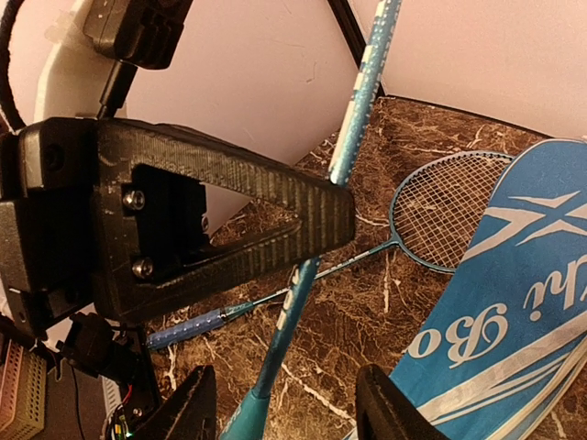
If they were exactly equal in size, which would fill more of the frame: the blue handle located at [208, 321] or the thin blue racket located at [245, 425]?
The thin blue racket
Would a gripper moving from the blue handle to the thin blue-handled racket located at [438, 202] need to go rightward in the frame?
Yes
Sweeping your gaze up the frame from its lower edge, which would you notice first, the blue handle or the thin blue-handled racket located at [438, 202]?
The blue handle
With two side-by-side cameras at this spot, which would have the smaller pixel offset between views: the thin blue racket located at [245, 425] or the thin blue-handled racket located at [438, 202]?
The thin blue-handled racket
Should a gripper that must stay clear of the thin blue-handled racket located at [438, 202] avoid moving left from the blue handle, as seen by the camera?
No
